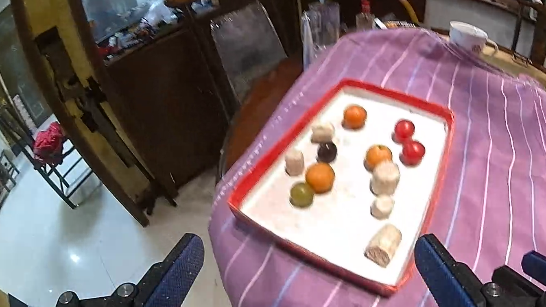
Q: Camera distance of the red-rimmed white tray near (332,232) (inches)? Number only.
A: 10.2
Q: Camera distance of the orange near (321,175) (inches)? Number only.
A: 11.1
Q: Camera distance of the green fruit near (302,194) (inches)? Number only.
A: 10.9
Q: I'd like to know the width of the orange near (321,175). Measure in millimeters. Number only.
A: 31
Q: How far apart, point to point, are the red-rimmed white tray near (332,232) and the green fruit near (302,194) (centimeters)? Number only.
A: 5.4
